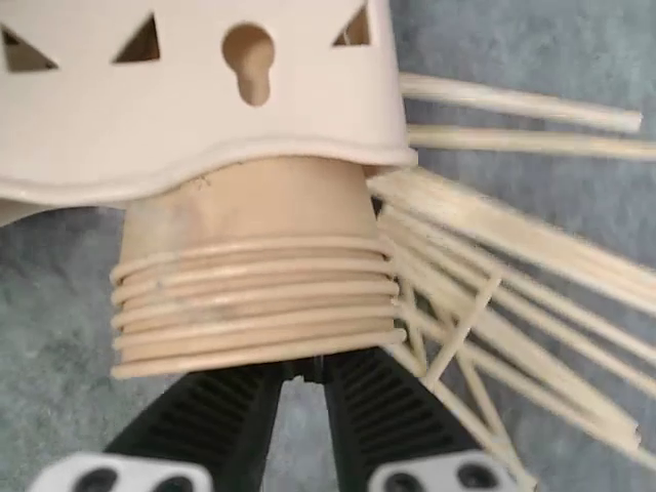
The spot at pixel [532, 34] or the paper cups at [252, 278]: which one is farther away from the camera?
the spot at pixel [532, 34]
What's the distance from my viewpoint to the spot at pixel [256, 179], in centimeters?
~9.9 cm
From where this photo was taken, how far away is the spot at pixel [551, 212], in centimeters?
~22.5 cm
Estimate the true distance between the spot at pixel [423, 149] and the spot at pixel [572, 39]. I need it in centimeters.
~8.8 cm
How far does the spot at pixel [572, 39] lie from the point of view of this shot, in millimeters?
~218 mm
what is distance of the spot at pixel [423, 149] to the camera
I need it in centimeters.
~21.1 cm
